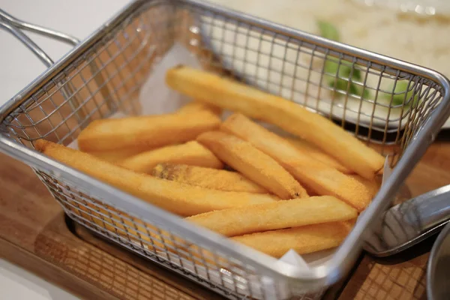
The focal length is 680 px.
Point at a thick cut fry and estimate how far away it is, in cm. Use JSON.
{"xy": [151, 184], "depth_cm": 21.7}
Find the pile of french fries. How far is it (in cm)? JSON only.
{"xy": [236, 165], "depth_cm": 23.5}
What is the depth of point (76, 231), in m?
0.24
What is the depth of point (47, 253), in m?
0.23
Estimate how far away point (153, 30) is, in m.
0.29
